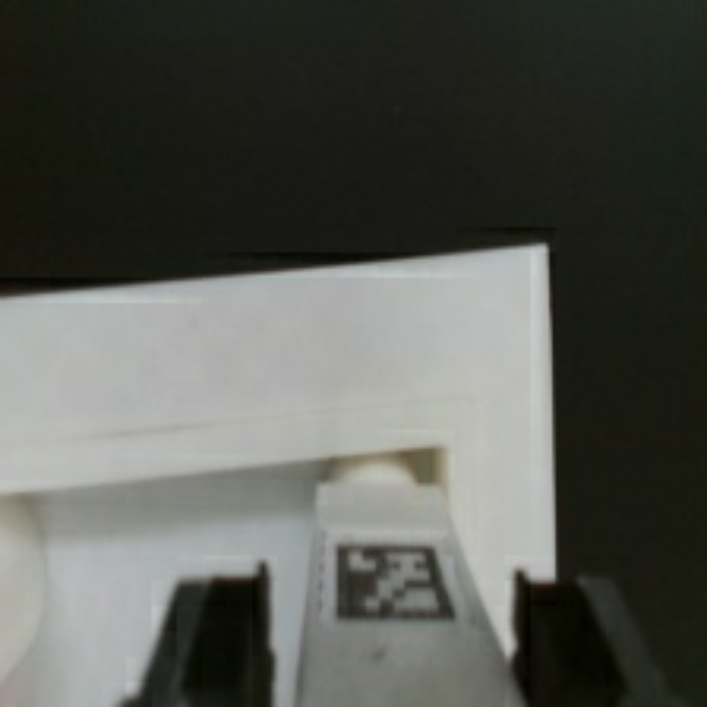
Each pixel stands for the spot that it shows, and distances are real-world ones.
Pixel 667,355 and pixel 604,285 are 0.9 inches apart.
The estimated depth of the leg at 392,601 from the camera is 3.2 inches.
The distance of pixel 260,298 from the leg at 392,601 is about 2.3 inches.
Of pixel 604,285 and pixel 285,348, the one in front from the camera's view is pixel 285,348.
The estimated distance from pixel 269,244 to pixel 285,348 is 1.3 inches.
Pixel 629,550 appears at a camera distance of 6.2 inches.
Looking through the camera, pixel 667,355 is about 6.1 inches away.
